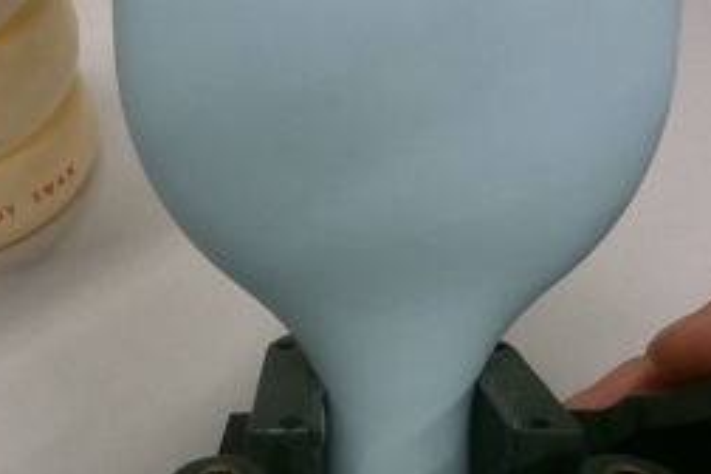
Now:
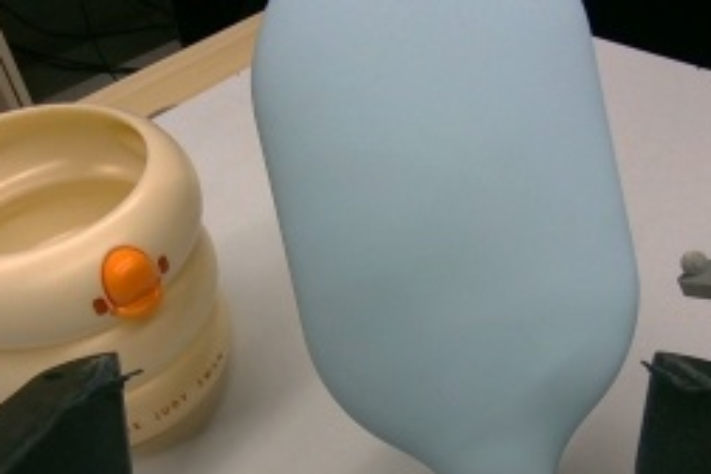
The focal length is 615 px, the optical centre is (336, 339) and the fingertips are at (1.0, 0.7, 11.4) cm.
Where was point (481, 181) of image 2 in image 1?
out of view
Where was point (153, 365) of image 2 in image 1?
out of view
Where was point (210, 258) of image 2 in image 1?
[65, 23]
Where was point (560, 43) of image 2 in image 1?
out of view
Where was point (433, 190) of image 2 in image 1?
out of view
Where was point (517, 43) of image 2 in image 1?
out of view
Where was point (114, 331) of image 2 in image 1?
out of view
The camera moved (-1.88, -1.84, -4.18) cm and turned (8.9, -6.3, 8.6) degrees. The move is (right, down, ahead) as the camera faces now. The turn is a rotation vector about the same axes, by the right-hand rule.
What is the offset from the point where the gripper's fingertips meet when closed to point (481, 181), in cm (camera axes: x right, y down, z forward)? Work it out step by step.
Same point in image 1: out of view, so can't triangulate
Estimated depth ≈ 12.2 cm
Right of the camera = (x − centre x) × depth ÷ focal length = (481 − 336) × 12.2 ÷ 615 = 2.9 cm
Down from the camera = (y − centre y) × depth ÷ focal length = (181 − 339) × 12.2 ÷ 615 = -3.1 cm
From the fingertips = (right, down, depth) − fingertips = (2.9, -3.1, 12.2) − (1.0, 0.7, 11.4) = (1.9, -3.8, 0.8) cm
Is that point where the fingertips would close? no
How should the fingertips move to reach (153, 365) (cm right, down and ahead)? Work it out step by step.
Same point in image 1: out of view, so can't triangulate
Estimated depth ≈ 21.2 cm
Right of the camera = (x − centre x) × depth ÷ focal length = (153 − 336) × 21.2 ÷ 615 = -6.3 cm
Down from the camera = (y − centre y) × depth ÷ focal length = (365 − 339) × 21.2 ÷ 615 = 0.9 cm
From the fingertips = (right, down, depth) − fingertips = (-6.3, 0.9, 21.2) − (1.0, 0.7, 11.4) = (-7.3, 0.2, 9.8) cm
Is that point where the fingertips would close? no
